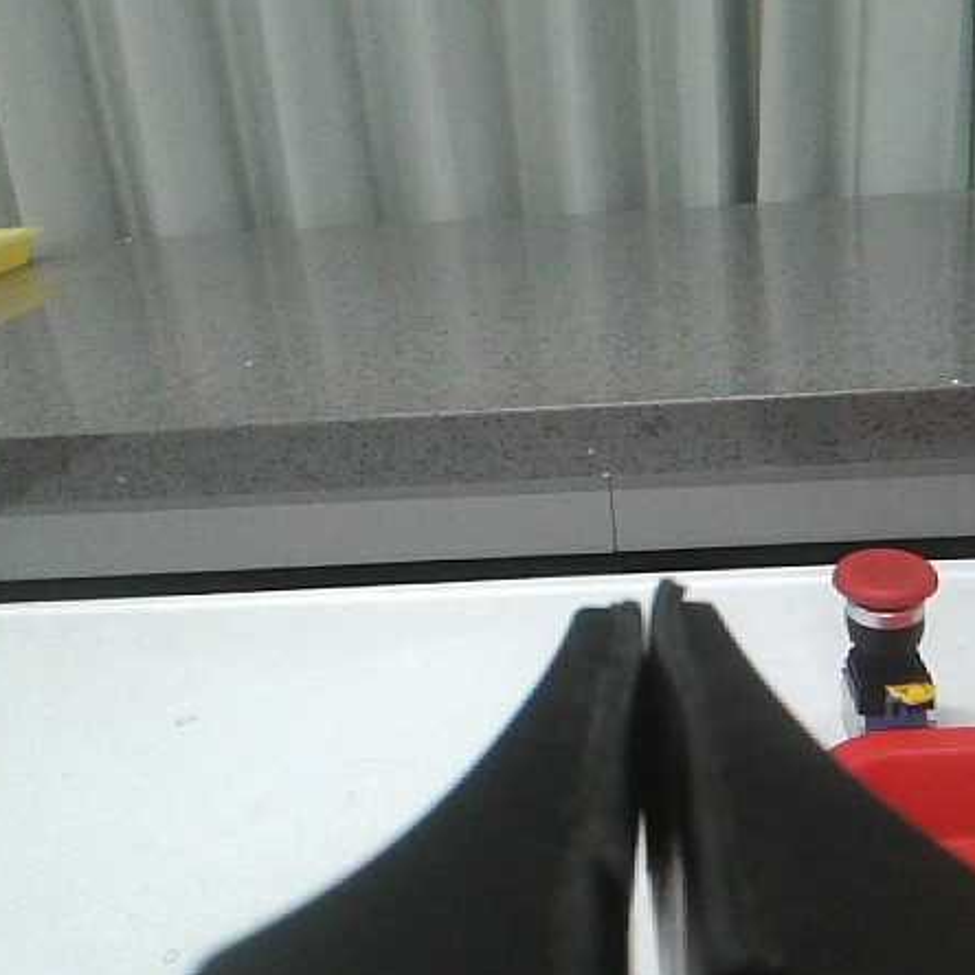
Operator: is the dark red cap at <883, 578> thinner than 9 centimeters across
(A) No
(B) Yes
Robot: B
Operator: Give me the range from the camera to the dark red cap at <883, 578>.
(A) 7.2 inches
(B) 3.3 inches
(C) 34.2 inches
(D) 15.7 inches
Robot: D
